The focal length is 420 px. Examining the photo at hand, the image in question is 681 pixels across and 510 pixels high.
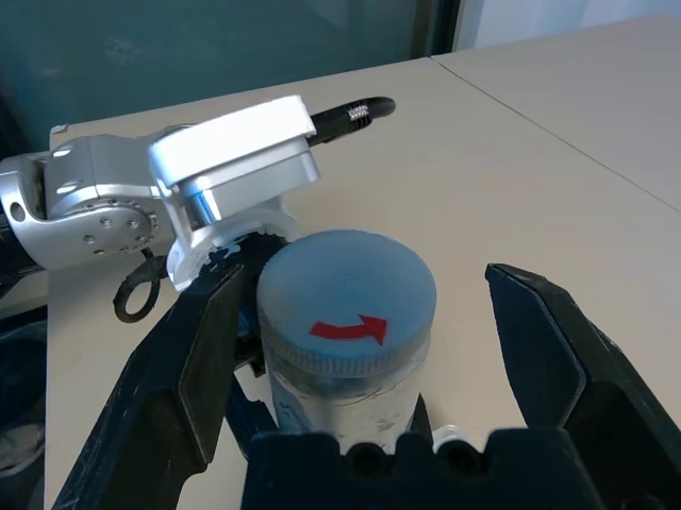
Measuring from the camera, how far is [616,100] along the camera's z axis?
2.189 feet

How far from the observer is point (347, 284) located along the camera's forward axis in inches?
5.11

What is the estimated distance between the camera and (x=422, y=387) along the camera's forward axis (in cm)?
30.8

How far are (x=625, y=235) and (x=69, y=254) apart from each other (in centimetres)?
49.0

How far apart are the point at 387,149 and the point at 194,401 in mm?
511

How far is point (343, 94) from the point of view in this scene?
67.9 cm

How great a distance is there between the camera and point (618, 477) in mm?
73

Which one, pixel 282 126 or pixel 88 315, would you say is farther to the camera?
pixel 88 315

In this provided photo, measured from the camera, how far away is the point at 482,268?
0.40m

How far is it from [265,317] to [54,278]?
34.6 cm

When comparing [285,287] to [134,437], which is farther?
[285,287]

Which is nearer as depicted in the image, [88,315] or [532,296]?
[532,296]

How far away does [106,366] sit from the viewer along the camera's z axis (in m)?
0.32

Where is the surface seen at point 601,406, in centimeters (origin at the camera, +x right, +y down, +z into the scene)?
(5.1, 2.8, 7.7)

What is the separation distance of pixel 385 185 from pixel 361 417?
0.39 metres

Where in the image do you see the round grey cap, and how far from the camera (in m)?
(348,301), 0.125 m

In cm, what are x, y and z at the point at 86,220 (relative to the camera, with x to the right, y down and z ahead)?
(-12.0, -1.6, 20.9)

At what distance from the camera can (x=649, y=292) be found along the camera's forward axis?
1.225 feet
